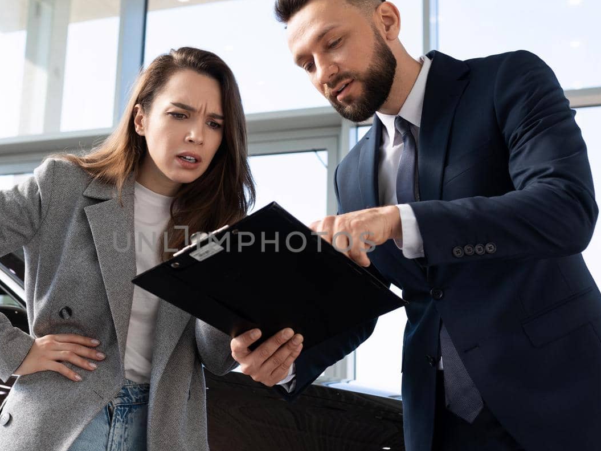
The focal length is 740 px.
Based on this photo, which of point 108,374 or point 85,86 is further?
point 85,86

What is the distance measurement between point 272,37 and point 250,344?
12.4 ft

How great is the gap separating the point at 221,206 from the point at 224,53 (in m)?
3.51

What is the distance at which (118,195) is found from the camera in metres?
1.48

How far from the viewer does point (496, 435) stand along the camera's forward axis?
1.31m

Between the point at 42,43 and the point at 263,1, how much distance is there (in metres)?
1.74

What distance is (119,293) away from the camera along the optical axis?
138 cm

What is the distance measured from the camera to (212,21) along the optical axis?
503cm

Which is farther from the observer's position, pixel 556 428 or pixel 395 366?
pixel 395 366

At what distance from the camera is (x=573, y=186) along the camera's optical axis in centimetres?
119

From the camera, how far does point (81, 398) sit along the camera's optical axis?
4.32 feet

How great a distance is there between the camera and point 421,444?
1393 millimetres

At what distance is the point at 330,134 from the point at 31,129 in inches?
89.4

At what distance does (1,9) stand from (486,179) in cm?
522

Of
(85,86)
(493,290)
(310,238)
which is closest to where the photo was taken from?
(310,238)

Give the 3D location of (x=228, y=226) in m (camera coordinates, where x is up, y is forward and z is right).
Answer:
(0.00, 1.04, -0.10)

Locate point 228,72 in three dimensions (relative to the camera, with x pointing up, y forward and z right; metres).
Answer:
(0.34, 1.66, -0.16)

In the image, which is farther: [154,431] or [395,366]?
[395,366]

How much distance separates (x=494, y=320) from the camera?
1.29 metres

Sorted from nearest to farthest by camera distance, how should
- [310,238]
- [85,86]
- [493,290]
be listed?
[310,238]
[493,290]
[85,86]

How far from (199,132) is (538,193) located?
704 mm

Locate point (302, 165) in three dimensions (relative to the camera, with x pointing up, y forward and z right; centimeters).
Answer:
(37, 455, 1)

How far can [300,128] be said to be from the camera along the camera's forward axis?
4.53 meters
